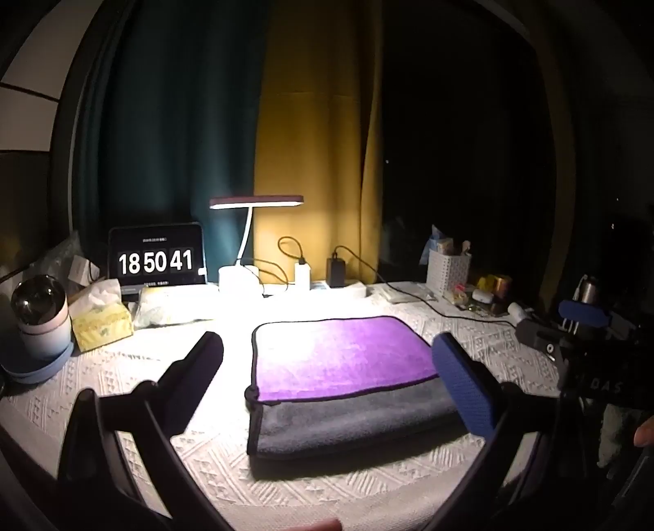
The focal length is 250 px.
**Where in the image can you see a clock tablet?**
<157, 255>

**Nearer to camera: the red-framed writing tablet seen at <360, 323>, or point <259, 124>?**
not visible

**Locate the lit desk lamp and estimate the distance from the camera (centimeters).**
<256, 202>, 37.3 cm

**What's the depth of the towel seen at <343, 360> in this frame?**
36.9 cm

